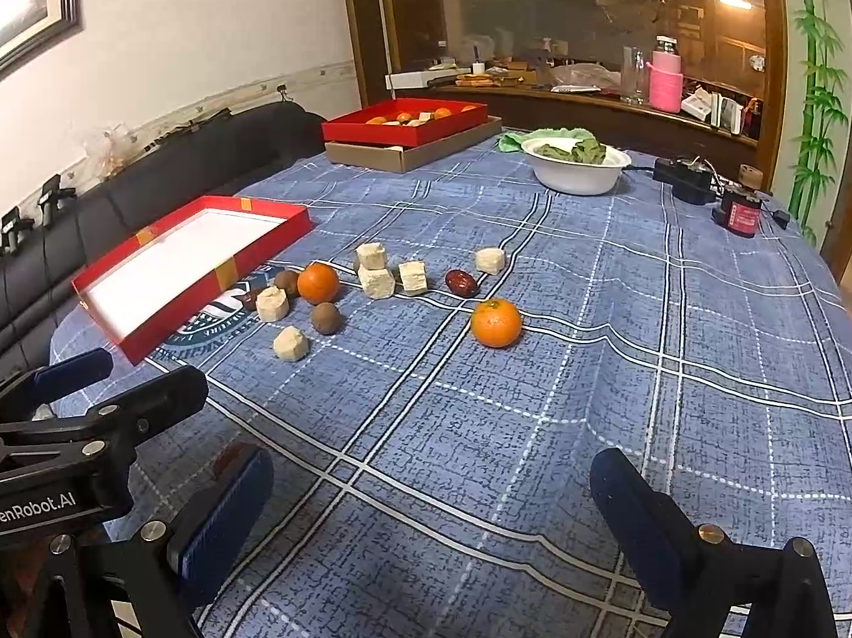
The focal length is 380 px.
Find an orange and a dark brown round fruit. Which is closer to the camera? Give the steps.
Orange: pixel (496, 322), depth ≈ 23.6 cm
Dark brown round fruit: pixel (461, 282), depth ≈ 28.7 cm
Comparison: 23.6 < 28.7
Closer: orange
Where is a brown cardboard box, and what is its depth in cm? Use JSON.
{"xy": [389, 159], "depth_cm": 54.9}
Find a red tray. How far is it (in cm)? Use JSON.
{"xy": [350, 128], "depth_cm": 58.9}
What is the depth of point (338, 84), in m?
1.453
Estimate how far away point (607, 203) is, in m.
0.414
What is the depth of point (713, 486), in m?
0.152
